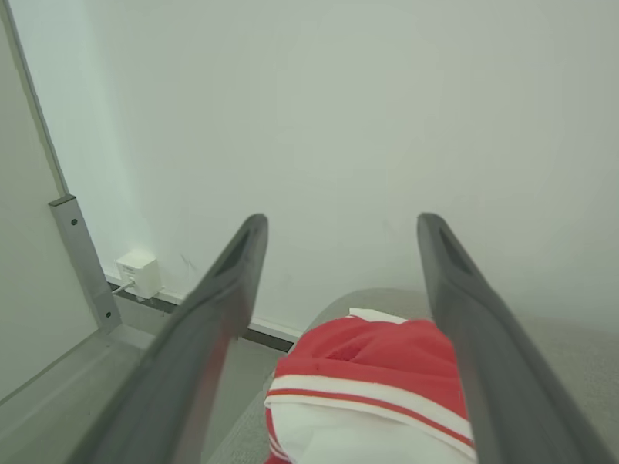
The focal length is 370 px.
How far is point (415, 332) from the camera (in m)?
0.259
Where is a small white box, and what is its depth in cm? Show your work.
Location: (136, 263)
Edges: (133, 251), (147, 298)
Span in pixels = √((147 - 133)² + (298 - 251)²) = 49 px
True span ≈ 11.5 cm
Depth = focal length · true span / span in pixels = 370 · 11.5 / 49 = 86.8 cm
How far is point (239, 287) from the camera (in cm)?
8.2
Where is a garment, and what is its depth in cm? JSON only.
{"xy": [365, 412], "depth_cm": 20.7}
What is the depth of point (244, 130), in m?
0.623
